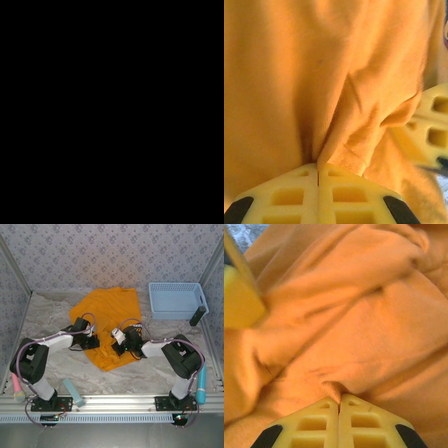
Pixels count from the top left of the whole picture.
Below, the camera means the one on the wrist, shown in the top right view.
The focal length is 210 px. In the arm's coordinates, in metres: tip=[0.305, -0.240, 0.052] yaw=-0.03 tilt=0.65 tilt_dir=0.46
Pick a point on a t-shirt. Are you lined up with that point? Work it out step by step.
T-shirt: pixel (353, 144)
Where the gripper would land if lowered vertically: (302, 164)
Gap right in the image ≈ 0.027 m
Gap up in the image ≈ 0.007 m
Image right, in the arm's axes = (cos(yaw), sin(yaw)) = (cos(-0.03), sin(-0.03)) = (1.000, -0.030)
Image up, in the arm's axes = (-sin(yaw), cos(yaw)) = (0.030, 1.000)
Move = gap right × image right + gap up × image up = 0.027 × (1.000, -0.030) + 0.007 × (0.030, 1.000) = (0.027, 0.006) m
Target = tip + move = (0.305, -0.240) + (0.027, 0.006) = (0.332, -0.234) m
Length of the move = √(0.027² + 0.006²) = 0.028 m
Lined up (within 0.02 m)? 0.028 ≥ 0.02, so no
